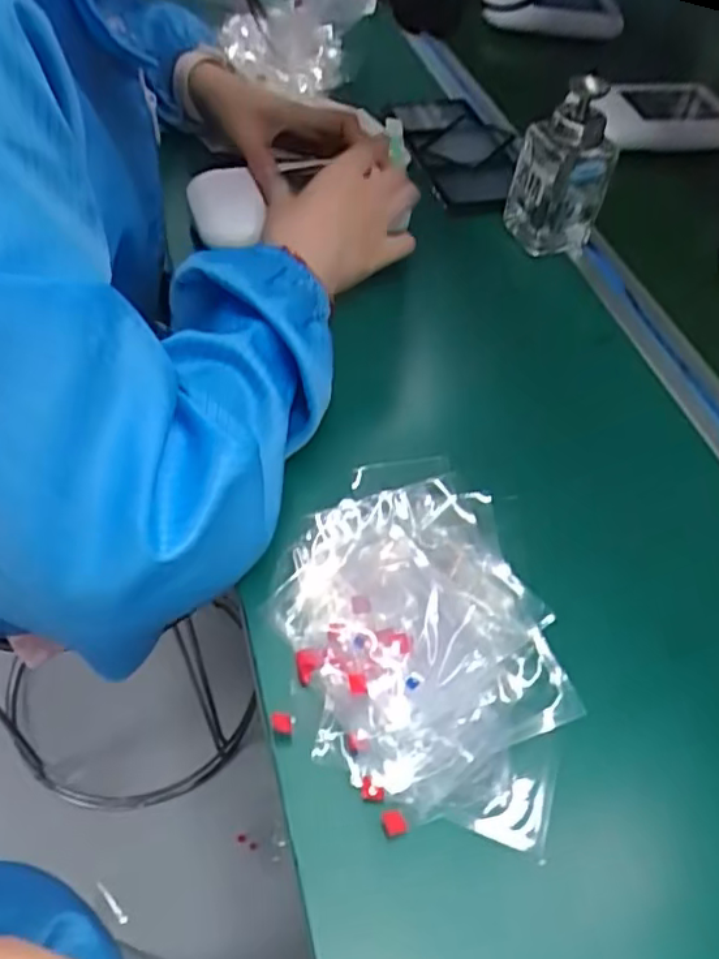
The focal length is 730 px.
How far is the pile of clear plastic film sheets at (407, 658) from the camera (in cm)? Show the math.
Edges: (411, 462), (540, 857)
Physical size: about 19.5 cm
Apparent size = sqrt((540 - 411)^2 + (857 - 462)^2) = 416 px
Distance from the camera = focal length * physical size / apparent size = 730 * 19.5 / 416 = 34.2 cm
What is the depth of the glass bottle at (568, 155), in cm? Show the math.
Edges: (595, 75), (534, 257)
Physical size: about 14.4 cm
Apparent size = sqrt((595 - 534)^2 + (257 - 75)^2) = 192 px
Distance from the camera = focal length * physical size / apparent size = 730 * 14.4 / 192 = 54.8 cm
